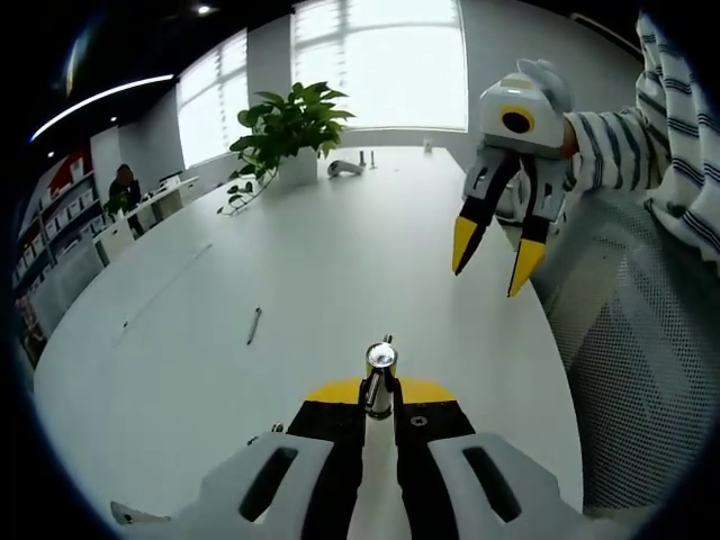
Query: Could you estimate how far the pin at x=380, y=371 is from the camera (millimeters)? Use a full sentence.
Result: The pin at x=380, y=371 appears at a camera distance of 99 millimeters.
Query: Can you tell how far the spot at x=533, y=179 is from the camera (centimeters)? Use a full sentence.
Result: The spot at x=533, y=179 lies at roughly 15.9 centimeters from the camera.
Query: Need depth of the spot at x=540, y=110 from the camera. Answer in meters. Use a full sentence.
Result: The distance from the camera to the spot at x=540, y=110 is 0.108 meters.
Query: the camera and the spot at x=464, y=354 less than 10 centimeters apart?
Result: no
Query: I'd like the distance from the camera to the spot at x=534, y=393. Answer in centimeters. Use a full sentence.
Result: Seen from the camera, the spot at x=534, y=393 lies at a depth of 14.8 centimeters.
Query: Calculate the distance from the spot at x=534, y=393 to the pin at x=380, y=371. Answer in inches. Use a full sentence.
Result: The estimated distance from the pin at x=380, y=371 to the spot at x=534, y=393 is 5.9 inches.
